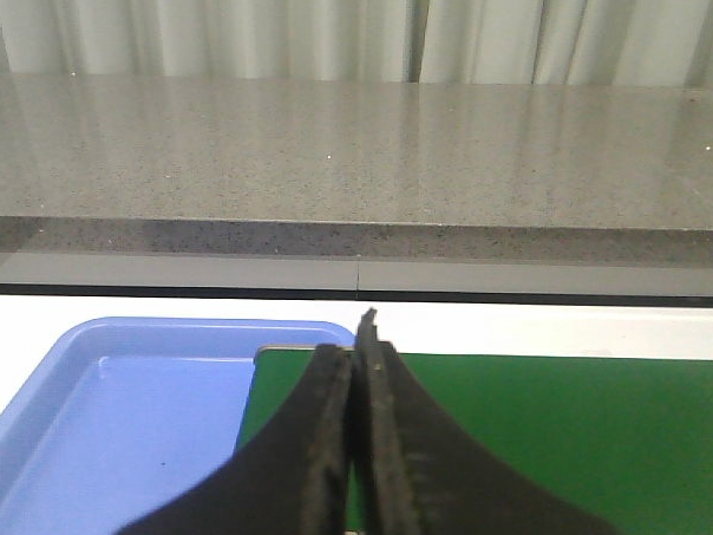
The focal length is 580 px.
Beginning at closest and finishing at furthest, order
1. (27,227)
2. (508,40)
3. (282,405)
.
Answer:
(282,405) → (27,227) → (508,40)

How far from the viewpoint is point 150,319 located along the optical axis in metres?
0.533

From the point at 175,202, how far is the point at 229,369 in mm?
198

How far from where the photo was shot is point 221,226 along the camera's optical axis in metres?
0.579

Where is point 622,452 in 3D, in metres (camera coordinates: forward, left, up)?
(0.363, -0.163, -0.113)

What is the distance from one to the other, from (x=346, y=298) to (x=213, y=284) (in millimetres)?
144

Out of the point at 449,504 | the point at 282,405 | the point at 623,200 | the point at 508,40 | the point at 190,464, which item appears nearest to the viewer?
the point at 449,504

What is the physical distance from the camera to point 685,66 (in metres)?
1.104

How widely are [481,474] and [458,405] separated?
1.110 feet

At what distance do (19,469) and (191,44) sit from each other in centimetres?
91.5

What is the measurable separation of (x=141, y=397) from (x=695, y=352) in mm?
509

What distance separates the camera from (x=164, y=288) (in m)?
0.624

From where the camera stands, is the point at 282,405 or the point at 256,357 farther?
the point at 256,357

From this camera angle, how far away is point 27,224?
0.581 metres

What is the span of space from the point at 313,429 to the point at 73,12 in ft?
3.981

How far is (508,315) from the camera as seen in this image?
60.9 cm

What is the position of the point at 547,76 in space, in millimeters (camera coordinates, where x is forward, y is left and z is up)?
(1124, -371, 373)

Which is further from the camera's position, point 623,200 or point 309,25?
point 309,25

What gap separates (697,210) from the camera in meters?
0.608

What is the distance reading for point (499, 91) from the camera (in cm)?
108.5

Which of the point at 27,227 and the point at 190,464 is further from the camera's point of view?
the point at 27,227

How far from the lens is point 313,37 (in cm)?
110.4

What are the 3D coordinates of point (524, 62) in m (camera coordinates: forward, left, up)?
(1.105, -0.323, 0.394)
